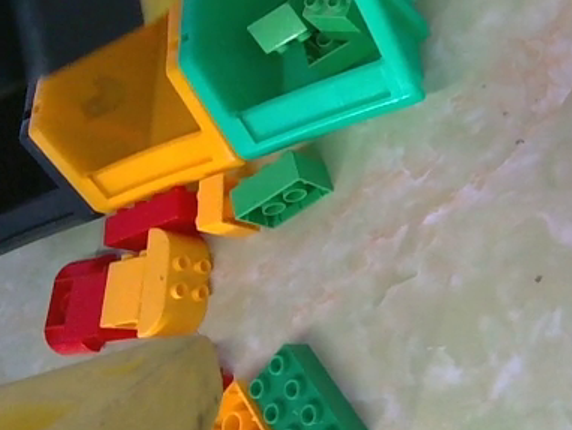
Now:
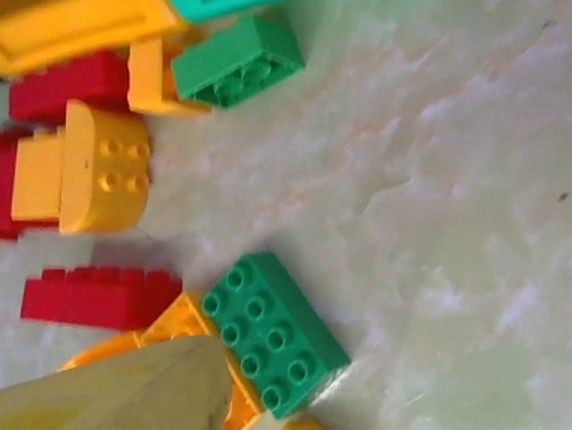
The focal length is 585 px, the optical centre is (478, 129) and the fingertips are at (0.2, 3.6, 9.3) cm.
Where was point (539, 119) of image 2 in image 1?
[516, 216]
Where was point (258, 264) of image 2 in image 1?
[294, 351]
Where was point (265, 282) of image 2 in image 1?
[300, 366]
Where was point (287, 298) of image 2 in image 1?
[317, 380]
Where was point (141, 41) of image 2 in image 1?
[207, 177]
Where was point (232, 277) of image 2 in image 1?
[274, 364]
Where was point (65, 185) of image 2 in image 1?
[143, 296]
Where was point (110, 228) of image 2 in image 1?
[176, 332]
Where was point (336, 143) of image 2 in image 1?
[358, 249]
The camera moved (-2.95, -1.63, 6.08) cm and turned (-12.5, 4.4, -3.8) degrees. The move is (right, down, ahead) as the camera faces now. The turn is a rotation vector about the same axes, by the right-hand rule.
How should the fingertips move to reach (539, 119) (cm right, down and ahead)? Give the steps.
In image 1: (516, 216)
Lens distortion: small
Corrected for the turn = (516, 216) rotated by (12.5, -4.4, 3.8) degrees = (469, 88)
Disparity in x = 469 - 539 = -70 px
Pixels from centre = 469 - 478 = -9 px
Depth = (focal length * move right - pixels from centre * move ahead) / disparity = (585 * (-2.95) - (-9) * 6.08) / (-70) = (-1725.75 - (-54.72)) / (-70) = -1671.03 / (-70) = 23.9 cm
Right of the camera = (x - centre x) * depth / focal length = (539 - 478) * 23.9 / 585 = 2.5 cm
Down from the camera = (y - centre y) * depth / focal length = (119 - 129) * 23.9 / 585 = -0.4 cm
Offset = (right, down, depth) - fingertips = (2.5, -0.4, 23.9) - (0.2, 3.6, 9.3) = (2.3, -4.0, 14.6) cm
Is that point where the fingertips would close? no
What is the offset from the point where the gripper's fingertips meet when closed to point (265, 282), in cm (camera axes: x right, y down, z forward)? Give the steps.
In image 1: (300, 366)
Lens distortion: small
Corrected for the turn = (300, 366) rotated by (12.5, -4.4, 3.8) degrees = (251, 219)
Disparity in y = 219 - 282 = -63 px
Pixels from centre = 219 - 129 = 90 px
Depth = (focal length * move down - pixels from centre * move ahead) / disparity = (585 * (-1.63) - 90 * 6.08) / (-63) = (-953.55 - 547.2) / (-63) = -1500.75 / (-63) = 23.8 cm
Right of the camera = (x - centre x) * depth / focal length = (265 - 478) * 23.8 / 585 = -8.7 cm
Down from the camera = (y - centre y) * depth / focal length = (282 - 129) * 23.8 / 585 = 6.2 cm
Offset = (right, down, depth) - fingertips = (-8.7, 6.2, 23.8) - (0.2, 3.6, 9.3) = (-8.9, 2.6, 14.5) cm
Is that point where the fingertips would close? no
